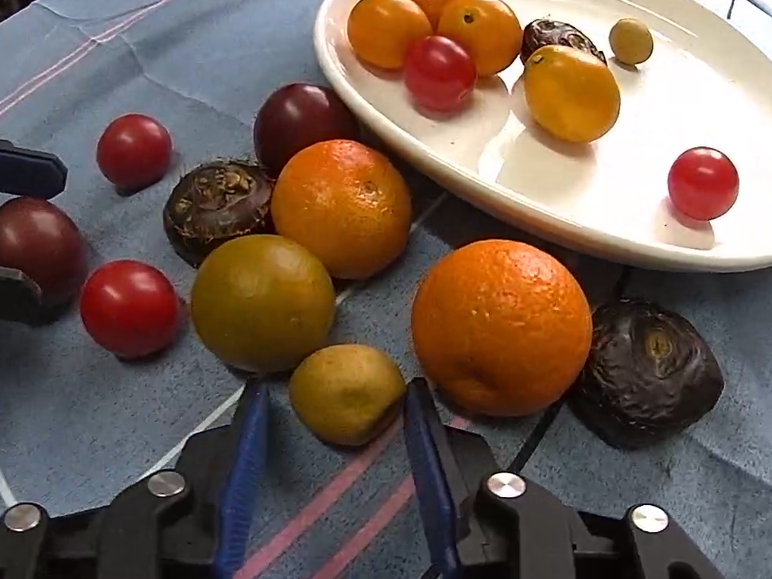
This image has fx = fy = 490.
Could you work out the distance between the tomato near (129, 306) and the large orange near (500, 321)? 3.8 inches
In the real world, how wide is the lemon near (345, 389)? 1.0 inches
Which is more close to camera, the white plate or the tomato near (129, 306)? The tomato
